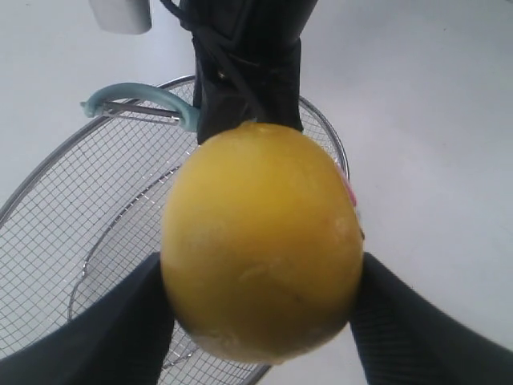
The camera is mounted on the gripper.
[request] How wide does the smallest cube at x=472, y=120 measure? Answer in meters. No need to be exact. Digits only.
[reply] not in the image
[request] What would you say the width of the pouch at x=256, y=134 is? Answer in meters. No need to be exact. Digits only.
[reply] not visible
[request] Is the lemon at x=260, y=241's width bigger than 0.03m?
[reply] yes
